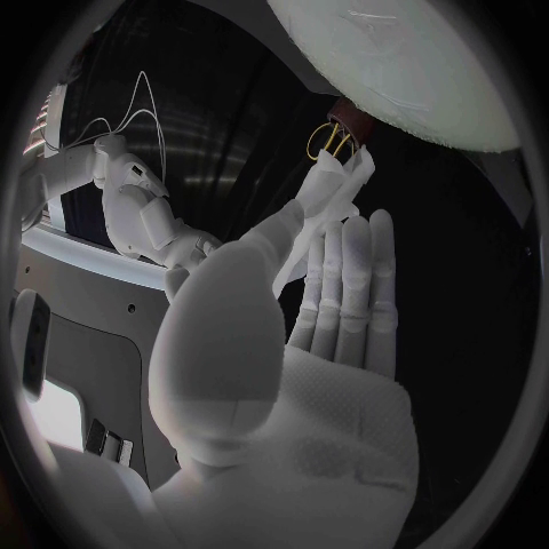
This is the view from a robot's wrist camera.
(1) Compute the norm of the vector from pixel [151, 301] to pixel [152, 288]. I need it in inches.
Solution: approx. 4.1 in
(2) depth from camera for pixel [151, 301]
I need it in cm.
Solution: approx. 107.0 cm
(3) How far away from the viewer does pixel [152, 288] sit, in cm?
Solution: approx. 112.5 cm
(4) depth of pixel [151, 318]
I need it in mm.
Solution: approx. 1014 mm
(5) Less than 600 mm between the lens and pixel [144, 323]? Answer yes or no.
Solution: no
